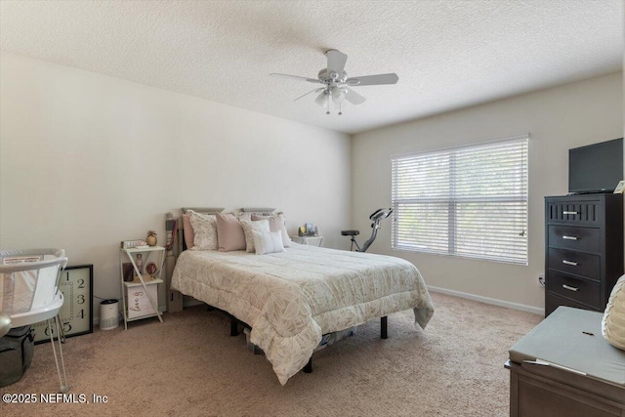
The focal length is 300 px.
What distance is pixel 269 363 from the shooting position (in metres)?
2.31

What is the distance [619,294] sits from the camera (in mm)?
1145

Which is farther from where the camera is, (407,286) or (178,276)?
(178,276)

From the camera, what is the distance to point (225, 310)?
8.29 ft

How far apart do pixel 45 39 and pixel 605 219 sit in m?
4.85

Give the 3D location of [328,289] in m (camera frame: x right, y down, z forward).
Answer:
(0.12, 0.58, 2.14)

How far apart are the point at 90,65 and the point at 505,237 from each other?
198 inches

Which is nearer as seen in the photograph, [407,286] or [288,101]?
[407,286]

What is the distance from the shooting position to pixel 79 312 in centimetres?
284

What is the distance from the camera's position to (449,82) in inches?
130

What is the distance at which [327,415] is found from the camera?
171cm

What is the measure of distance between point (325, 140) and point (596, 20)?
11.9 ft

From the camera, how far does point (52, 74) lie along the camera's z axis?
9.45ft

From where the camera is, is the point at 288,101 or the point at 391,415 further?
the point at 288,101

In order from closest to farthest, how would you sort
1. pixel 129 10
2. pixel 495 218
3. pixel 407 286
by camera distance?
pixel 129 10 → pixel 407 286 → pixel 495 218

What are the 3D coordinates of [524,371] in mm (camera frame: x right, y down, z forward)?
(805, 618, 1134)

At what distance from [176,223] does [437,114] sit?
3883 mm

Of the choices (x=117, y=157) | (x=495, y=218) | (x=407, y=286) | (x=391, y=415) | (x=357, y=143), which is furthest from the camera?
(x=357, y=143)

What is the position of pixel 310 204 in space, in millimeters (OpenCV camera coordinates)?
(-41, -66, 5055)

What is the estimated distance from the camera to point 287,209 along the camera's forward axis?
4.73 meters

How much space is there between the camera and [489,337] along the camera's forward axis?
9.19 feet

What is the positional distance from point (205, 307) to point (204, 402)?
1969mm

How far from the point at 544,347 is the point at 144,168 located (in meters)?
3.73
